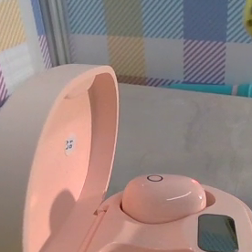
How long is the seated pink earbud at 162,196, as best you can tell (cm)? 2.1 cm
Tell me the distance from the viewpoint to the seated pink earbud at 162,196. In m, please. 0.086 m
